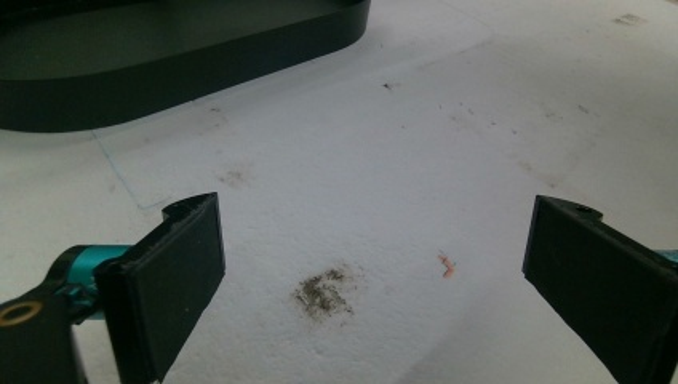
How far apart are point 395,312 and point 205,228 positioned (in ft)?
0.278

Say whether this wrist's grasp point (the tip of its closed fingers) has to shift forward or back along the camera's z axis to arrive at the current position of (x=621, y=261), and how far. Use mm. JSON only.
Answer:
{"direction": "back", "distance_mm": 52}

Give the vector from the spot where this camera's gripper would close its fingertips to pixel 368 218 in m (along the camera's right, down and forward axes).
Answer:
(0.004, 0.005, 0.053)

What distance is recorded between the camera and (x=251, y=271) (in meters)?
0.142

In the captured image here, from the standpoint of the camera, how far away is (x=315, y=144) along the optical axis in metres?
0.195

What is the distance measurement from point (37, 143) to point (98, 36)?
108mm

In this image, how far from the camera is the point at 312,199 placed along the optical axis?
0.170m

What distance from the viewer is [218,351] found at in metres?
0.121

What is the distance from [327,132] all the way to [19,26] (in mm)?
223

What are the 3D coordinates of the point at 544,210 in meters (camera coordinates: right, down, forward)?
(0.047, 0.004, 0.080)

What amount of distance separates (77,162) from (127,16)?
15.4cm

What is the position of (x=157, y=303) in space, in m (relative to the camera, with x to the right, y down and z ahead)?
(-0.035, 0.021, 0.066)

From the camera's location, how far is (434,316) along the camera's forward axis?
0.456 ft

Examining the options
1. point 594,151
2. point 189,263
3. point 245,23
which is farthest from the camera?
point 245,23

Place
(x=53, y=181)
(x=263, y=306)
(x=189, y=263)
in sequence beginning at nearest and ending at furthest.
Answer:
(x=189, y=263)
(x=263, y=306)
(x=53, y=181)

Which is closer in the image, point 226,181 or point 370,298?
point 370,298

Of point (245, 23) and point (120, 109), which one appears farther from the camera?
point (245, 23)

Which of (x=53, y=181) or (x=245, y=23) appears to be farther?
(x=245, y=23)

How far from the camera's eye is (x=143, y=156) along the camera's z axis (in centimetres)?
17.5

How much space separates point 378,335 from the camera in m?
0.131

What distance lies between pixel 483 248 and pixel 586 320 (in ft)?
0.310

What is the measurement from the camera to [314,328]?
0.130 meters

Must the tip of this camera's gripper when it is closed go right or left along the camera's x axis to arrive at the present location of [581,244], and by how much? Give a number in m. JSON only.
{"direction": "right", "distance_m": 0.039}

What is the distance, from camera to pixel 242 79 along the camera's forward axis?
8.73 inches

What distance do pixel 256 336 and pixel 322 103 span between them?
14.6 cm

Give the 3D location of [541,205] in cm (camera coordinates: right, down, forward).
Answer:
(4.7, 0.3, 8.1)

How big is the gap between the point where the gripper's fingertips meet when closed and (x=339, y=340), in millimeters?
51
